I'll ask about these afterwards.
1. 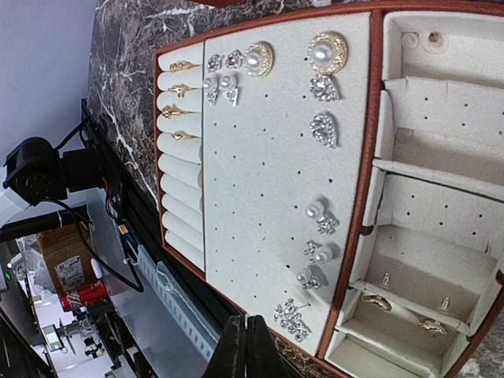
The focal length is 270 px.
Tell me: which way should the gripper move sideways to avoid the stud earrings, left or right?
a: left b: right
a: left
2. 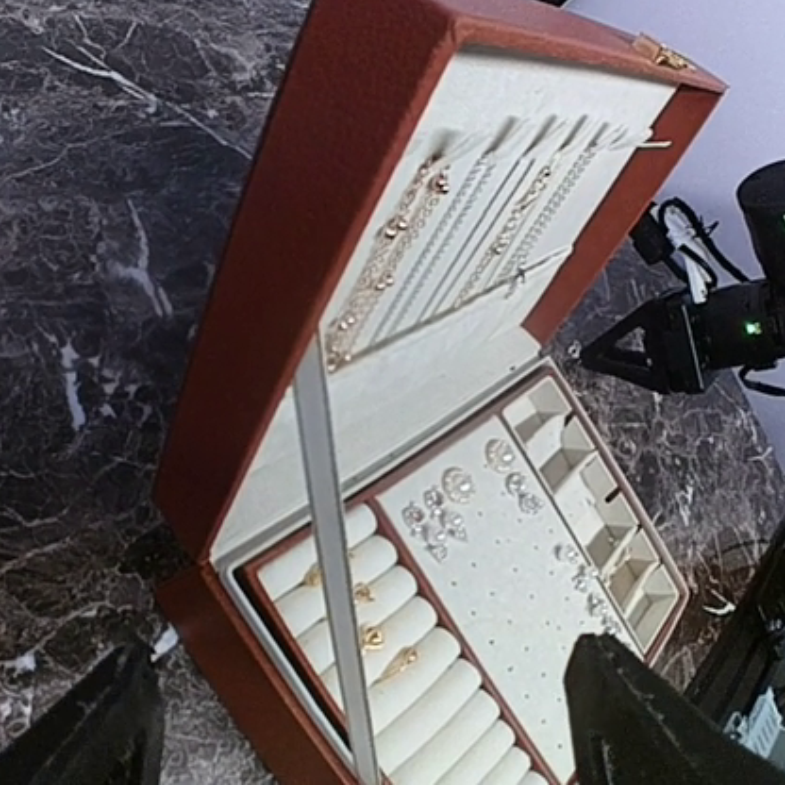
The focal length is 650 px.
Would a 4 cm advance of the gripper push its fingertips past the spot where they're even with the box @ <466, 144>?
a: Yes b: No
b: No
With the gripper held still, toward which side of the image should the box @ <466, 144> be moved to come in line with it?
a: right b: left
b: left
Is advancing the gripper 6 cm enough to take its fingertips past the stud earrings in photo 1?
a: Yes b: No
a: Yes
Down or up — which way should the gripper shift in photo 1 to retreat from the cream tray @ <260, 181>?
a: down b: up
a: down
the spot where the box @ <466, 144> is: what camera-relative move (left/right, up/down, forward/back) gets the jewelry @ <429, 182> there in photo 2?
0.9 cm to the right, 1.0 cm up, 0.1 cm back
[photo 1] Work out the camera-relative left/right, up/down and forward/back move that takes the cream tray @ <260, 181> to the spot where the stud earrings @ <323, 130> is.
2.0 cm to the right, 1.6 cm up, 3.0 cm back
